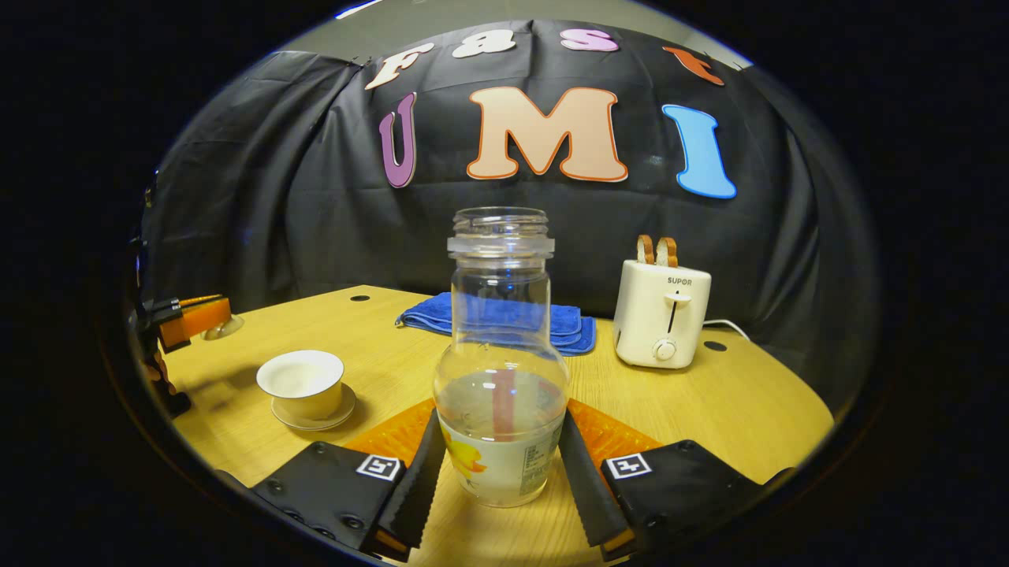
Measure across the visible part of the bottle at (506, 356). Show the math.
Actual size ≈ 5.2 cm
Endpoints: (445, 351), (565, 362)
Size in the image = √((565 - 445)² + (362 - 351)²) = 121 px
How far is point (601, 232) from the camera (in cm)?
49.9
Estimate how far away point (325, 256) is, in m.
0.791
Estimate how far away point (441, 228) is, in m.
0.620
